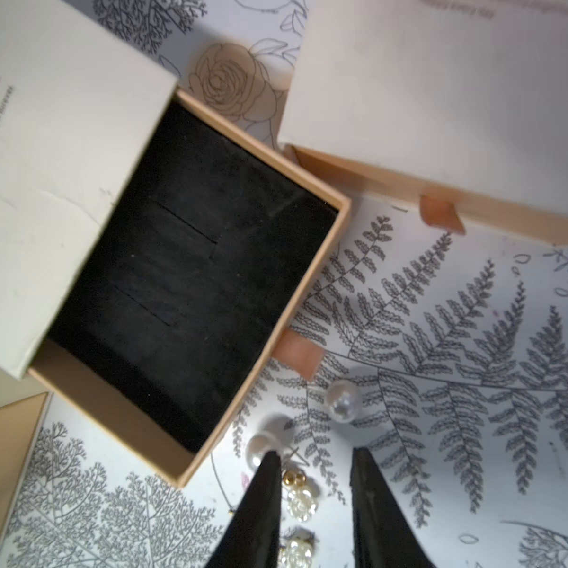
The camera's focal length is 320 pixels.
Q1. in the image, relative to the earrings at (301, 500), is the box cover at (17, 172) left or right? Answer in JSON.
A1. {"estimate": "left"}

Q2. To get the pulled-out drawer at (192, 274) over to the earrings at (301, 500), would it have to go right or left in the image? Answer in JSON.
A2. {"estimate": "right"}

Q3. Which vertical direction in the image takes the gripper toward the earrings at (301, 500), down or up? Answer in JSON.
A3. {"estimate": "down"}

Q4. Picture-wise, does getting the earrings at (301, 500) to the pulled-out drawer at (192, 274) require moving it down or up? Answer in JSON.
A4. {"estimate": "up"}

